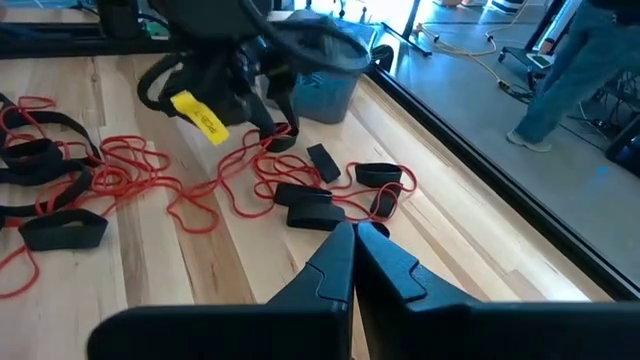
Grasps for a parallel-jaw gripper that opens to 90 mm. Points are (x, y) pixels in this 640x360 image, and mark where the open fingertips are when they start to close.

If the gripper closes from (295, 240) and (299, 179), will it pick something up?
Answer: Yes

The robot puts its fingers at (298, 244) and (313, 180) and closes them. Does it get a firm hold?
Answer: Yes

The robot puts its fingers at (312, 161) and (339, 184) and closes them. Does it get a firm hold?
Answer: No

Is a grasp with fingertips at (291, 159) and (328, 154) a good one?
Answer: Yes

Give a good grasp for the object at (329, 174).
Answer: [[291, 175], [348, 164]]

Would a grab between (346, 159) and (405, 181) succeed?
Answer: No

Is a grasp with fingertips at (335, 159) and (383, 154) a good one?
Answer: No

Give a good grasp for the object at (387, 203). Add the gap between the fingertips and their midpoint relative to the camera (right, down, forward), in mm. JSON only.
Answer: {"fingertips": [[350, 167], [407, 195]], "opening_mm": 72, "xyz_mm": [60, 1, 374]}

